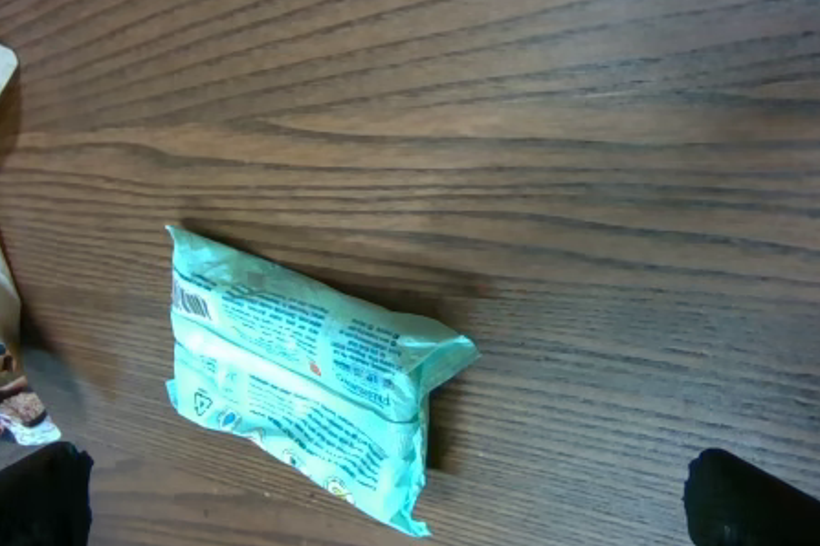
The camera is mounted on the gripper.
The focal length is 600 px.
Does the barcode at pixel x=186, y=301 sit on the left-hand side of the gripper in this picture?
yes
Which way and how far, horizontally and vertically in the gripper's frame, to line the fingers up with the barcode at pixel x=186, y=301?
3.1 inches left, 1.2 inches down
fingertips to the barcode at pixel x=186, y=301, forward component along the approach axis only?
roughly 4.6 inches
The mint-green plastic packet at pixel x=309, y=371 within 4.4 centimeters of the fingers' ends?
no
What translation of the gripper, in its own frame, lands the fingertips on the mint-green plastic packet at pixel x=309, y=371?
1.2 inches left, 1.7 inches down, 3.6 inches forward
